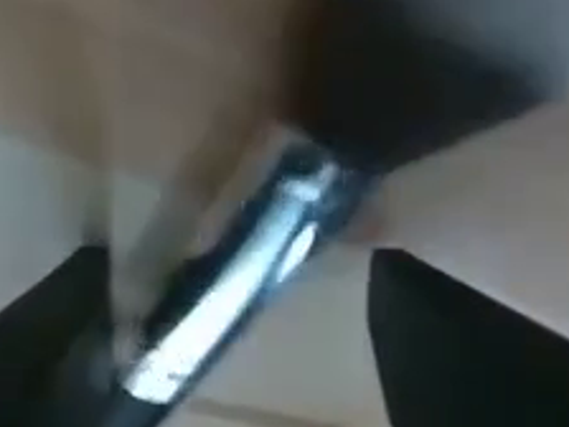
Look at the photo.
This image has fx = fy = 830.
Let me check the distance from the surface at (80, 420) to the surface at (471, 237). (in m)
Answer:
0.063 m
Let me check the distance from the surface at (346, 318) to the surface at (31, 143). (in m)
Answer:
0.058 m
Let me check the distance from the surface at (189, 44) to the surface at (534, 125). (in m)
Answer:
0.046 m
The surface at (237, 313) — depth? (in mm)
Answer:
122 mm
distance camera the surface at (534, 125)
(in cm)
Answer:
10.8 cm
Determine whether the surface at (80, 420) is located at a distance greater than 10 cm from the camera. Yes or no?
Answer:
No
